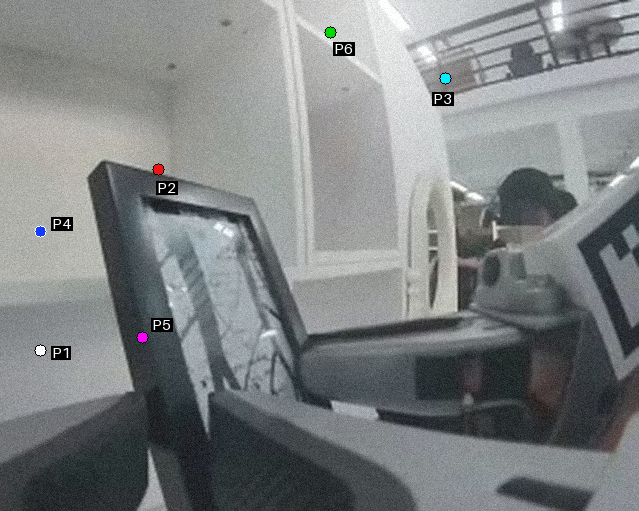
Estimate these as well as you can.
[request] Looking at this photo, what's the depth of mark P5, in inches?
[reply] 4.0 in
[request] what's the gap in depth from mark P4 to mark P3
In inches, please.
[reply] 154.6 in
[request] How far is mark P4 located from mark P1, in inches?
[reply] 6.4 in
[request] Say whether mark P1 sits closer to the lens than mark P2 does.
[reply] yep
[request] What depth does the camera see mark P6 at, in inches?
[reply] 25.4 in
